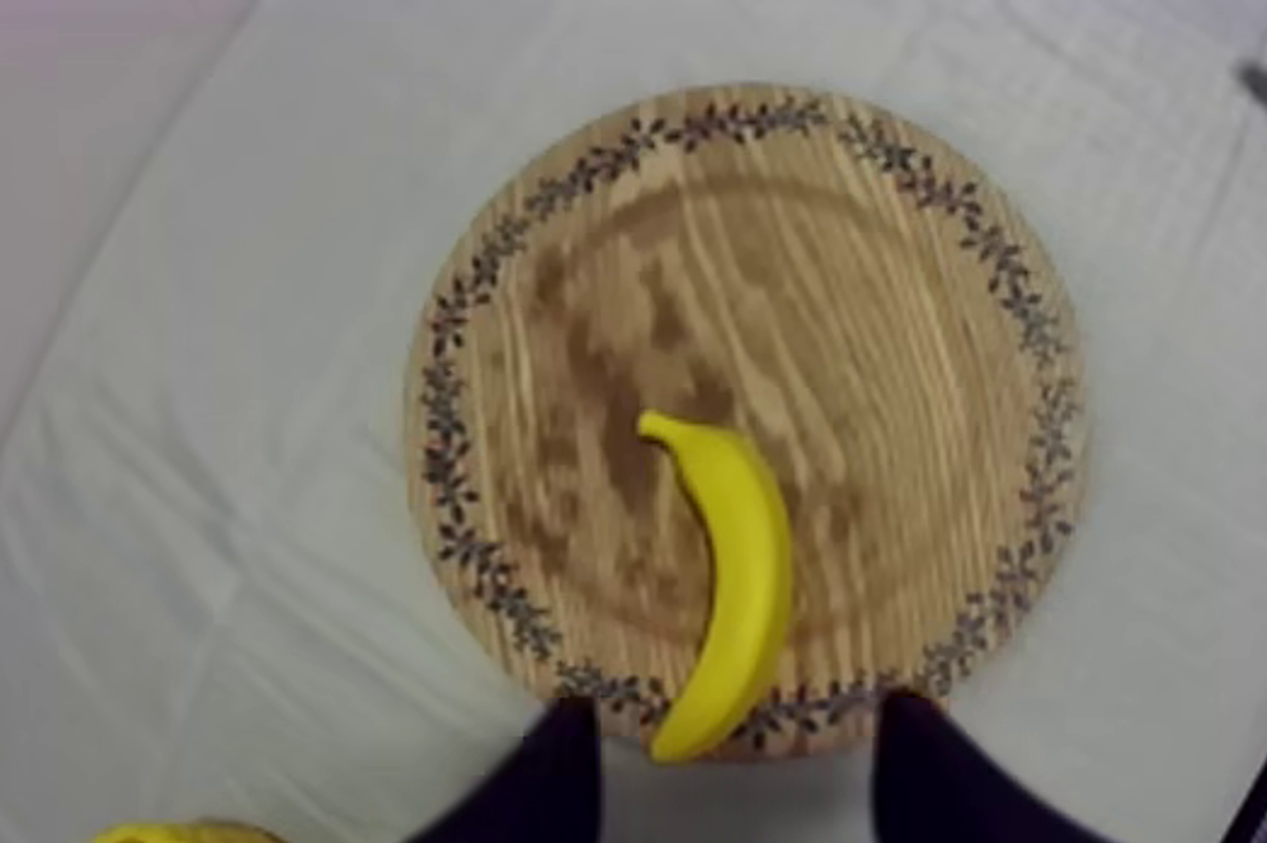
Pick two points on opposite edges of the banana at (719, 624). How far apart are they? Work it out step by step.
Real span ≈ 13.6 cm
Edge pixels: (711, 427), (725, 736)
Apparent span = √((725 − 711)² + (736 − 427)²) = 309 px
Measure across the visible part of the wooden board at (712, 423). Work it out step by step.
Real span ≈ 32.2 cm
Edge pixels: (405, 444), (1079, 399)
Apparent span = √((1079 − 405)² + (444 − 399)²) = 676 px
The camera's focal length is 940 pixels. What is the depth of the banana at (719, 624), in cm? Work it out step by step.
Depth = focal length × real span / apparent span = 940 × 13.6 / 309 = 41.4 cm
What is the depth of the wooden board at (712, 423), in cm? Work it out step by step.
Depth = focal length × real span / apparent span = 940 × 32.2 / 676 = 44.8 cm
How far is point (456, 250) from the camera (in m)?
0.46
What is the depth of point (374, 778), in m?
0.44
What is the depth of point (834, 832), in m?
0.41
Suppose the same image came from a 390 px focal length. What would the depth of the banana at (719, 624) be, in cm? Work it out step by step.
Depth = focal length × real span / apparent span = 390 × 13.6 / 309 = 17.2 cm
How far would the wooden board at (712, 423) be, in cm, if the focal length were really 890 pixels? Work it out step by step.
Depth = focal length × real span / apparent span = 890 × 32.2 / 676 = 42.4 cm
